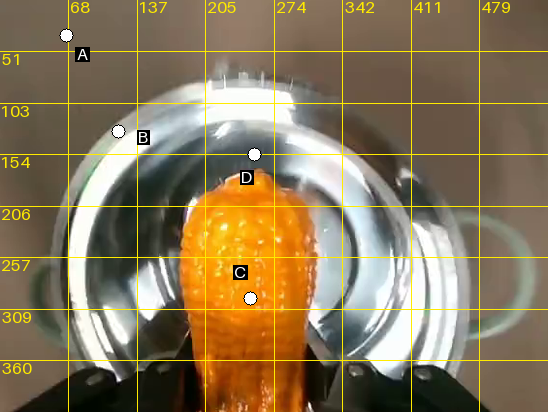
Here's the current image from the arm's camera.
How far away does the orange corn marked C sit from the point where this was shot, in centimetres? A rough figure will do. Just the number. 11
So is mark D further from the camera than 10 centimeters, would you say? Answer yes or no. yes
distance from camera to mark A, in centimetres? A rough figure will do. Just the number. 36
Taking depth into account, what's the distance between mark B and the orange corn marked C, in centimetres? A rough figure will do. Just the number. 10
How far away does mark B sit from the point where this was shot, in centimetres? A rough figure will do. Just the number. 17
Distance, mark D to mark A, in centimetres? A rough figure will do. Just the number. 29
